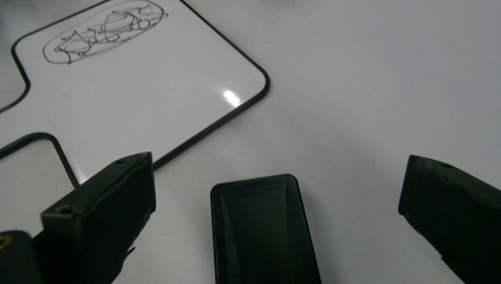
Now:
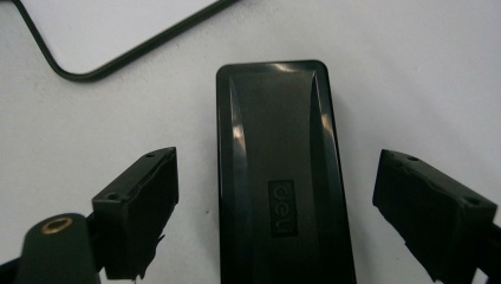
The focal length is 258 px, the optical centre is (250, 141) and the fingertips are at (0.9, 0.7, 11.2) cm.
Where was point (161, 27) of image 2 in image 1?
[165, 152]
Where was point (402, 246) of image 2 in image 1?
out of view
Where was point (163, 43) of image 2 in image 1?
[167, 162]
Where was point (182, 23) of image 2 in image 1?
[181, 145]
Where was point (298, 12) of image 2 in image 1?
[273, 128]
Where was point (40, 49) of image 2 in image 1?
[68, 175]
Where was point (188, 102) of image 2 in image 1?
[188, 211]
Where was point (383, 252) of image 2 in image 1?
out of view
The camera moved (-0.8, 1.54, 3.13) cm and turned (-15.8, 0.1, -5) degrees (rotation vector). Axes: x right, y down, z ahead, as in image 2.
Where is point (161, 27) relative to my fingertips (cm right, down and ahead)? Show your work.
Match in image 1: (165, 152)
Lens distortion: small
With the camera's turn undone = (165, 152) rotated by (15.8, -0.1, 5) degrees = (164, 72)
Shift in y = 72 - 27 = 45 px
Pixels from centre = 72 - 141 = -69 px
Depth = (focal length × move down - pixels from centre × move ahead) / shift = (258 × 1.54 - (-69) × 3.13) / 45 = (397.32 - (-215.97)) / 45 = 613.29 / 45 = 13.6 cm
Right of the camera = (x - centre x) × depth / focal length = (161 - 250) × 13.6 / 258 = -4.7 cm
Down from the camera = (y - centre y) × depth / focal length = (27 - 141) × 13.6 / 258 = -6.0 cm
Offset = (right, down, depth) - fingertips = (-4.7, -6.0, 13.6) - (0.9, 0.7, 11.2) = (-5.6, -6.7, 2.4) cm
If I closed now, would that point be between the fingertips? no
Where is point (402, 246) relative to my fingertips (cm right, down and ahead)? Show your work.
Match in image 1: out of view, so can't triangulate
Estimated depth ≈ 12.1 cm
Right of the camera = (x - centre x) × depth / focal length = (402 - 250) × 12.1 / 258 = 7.1 cm
Down from the camera = (y - centre y) × depth / focal length = (246 - 141) × 12.1 / 258 = 4.9 cm
Offset = (right, down, depth) - fingertips = (7.1, 4.9, 12.1) - (0.9, 0.7, 11.2) = (6.2, 4.2, 0.9) cm
If I closed now, would that point be between the fingertips? no
